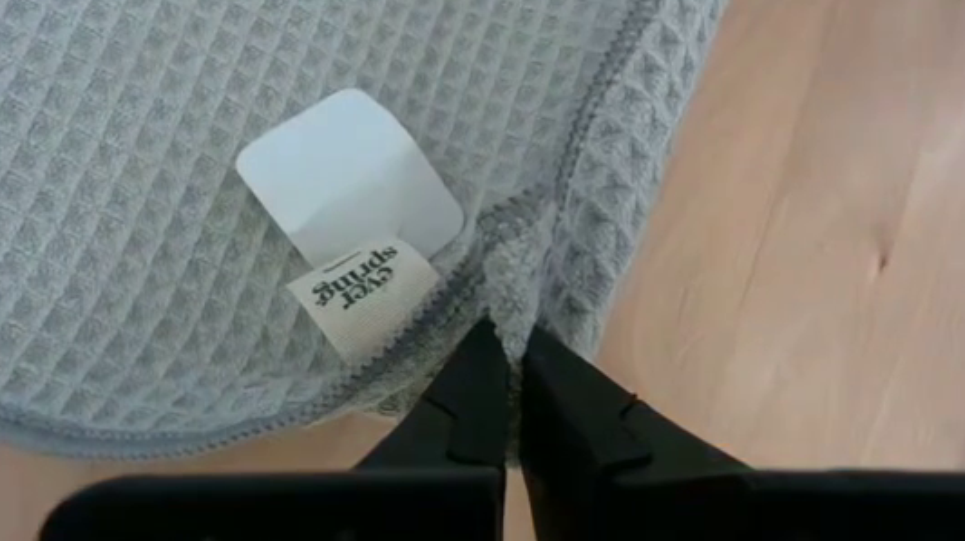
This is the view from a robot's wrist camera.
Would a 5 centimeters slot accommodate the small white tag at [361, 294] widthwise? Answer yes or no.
Yes
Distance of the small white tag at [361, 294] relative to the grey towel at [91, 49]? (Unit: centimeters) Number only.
8.2
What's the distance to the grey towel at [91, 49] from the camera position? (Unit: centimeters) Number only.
13.0
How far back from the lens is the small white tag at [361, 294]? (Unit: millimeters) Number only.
130
